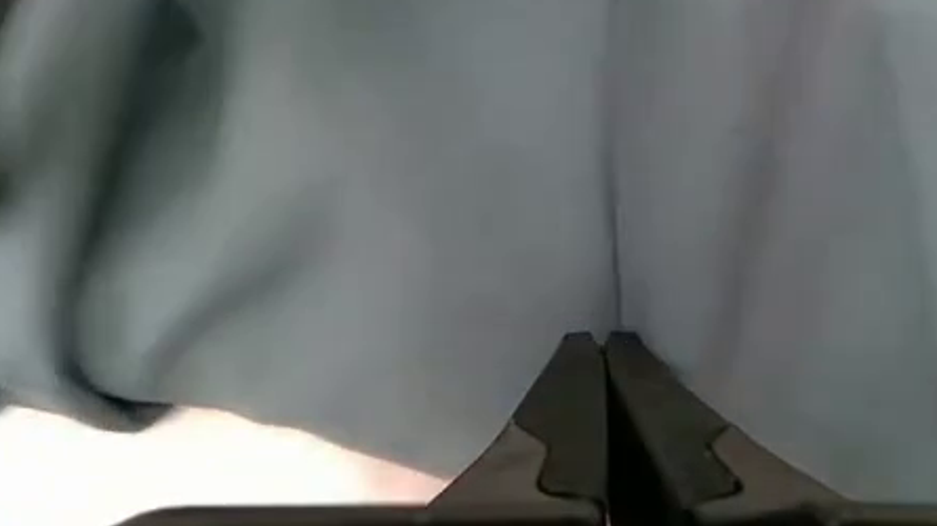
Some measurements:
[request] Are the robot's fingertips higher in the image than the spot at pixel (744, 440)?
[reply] yes
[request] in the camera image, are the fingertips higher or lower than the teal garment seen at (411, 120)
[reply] lower
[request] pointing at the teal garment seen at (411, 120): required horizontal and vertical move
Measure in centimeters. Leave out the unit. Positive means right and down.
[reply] [-3, -3]
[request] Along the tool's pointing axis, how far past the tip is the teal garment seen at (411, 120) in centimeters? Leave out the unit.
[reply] 3
